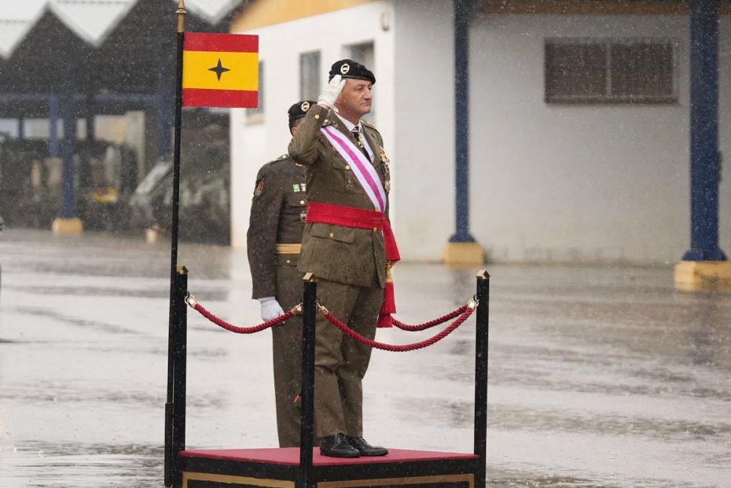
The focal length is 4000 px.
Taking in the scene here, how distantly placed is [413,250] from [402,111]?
244 cm

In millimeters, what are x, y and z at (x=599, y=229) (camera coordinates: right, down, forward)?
(4167, -252, 71268)

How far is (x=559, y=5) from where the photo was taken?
70.5 metres

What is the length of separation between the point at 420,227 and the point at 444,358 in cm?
3533

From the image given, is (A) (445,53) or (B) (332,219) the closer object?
(B) (332,219)

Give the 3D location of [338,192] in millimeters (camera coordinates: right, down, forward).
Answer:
(-114, -218, 16825)

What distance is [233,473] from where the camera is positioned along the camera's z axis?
16451 mm

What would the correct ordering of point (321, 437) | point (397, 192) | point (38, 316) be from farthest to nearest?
point (397, 192), point (38, 316), point (321, 437)

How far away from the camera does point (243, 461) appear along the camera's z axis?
16327 mm

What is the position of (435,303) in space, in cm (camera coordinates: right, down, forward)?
(83, 70, 4703)

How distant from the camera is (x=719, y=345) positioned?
121ft

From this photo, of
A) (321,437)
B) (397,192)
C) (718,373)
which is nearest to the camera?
(321,437)

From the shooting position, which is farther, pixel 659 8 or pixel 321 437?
pixel 659 8

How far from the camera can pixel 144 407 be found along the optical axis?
2687 centimetres

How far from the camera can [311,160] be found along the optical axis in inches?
654

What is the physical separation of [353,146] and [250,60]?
96.3 inches

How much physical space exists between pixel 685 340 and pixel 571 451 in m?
15.4

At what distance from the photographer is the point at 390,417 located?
2563 centimetres

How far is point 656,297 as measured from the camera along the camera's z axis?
51.2m

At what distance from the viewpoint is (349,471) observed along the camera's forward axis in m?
16.2

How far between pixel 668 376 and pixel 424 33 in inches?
1533

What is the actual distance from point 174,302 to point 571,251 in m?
54.2

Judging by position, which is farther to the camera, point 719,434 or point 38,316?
point 38,316
